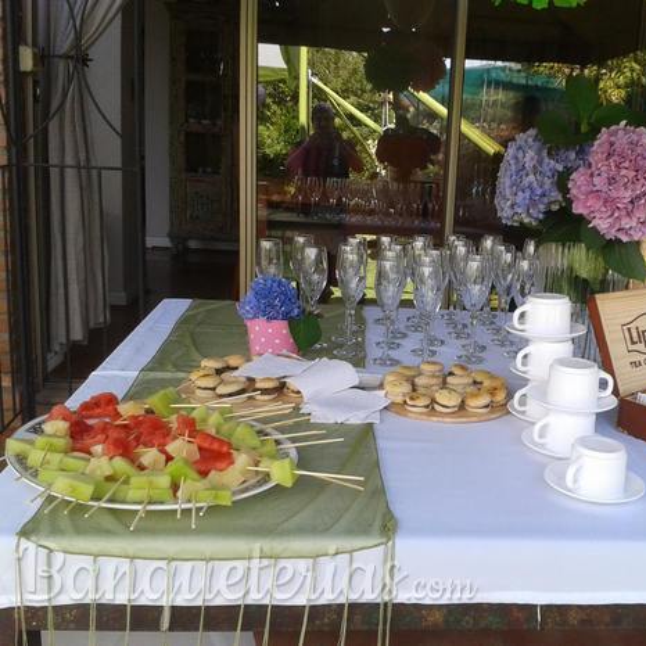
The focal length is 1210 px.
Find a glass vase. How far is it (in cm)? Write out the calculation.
Position in the image: (577, 284)
Endpoints: (564, 243), (599, 363)
Apparent span = √((599 − 564)² + (363 − 243)²) = 125 px
True span ≈ 22.6 cm
Distance = focal length × true span ÷ apparent span = 1210 × 22.6 ÷ 125 = 218.8 cm
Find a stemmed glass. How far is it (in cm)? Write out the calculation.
Position in the image: (351, 291)
Endpoints: (348, 356), (352, 246)
Apparent span = √((352 − 348)² + (356 − 246)²) = 110 px
True span ≈ 21.7 cm
Distance = focal length × true span ÷ apparent span = 1210 × 21.7 ÷ 110 = 238.7 cm
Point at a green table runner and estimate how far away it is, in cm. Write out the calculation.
Position in the image: (250, 517)
Endpoints: (33, 514), (380, 478)
Apparent span = √((380 − 33)² + (514 − 478)²) = 349 px
True span ≈ 46.2 cm
Distance = focal length × true span ÷ apparent span = 1210 × 46.2 ÷ 349 = 160.2 cm
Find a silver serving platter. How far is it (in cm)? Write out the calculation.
Position in the image: (237, 494)
Endpoints: (10, 466), (298, 460)
Apparent span = √((298 − 10)² + (466 − 460)²) = 288 px
True span ≈ 39.4 cm
Distance = focal length × true span ÷ apparent span = 1210 × 39.4 ÷ 288 = 165.5 cm
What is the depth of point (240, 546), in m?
1.566
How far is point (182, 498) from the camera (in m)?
1.596
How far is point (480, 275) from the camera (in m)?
2.347
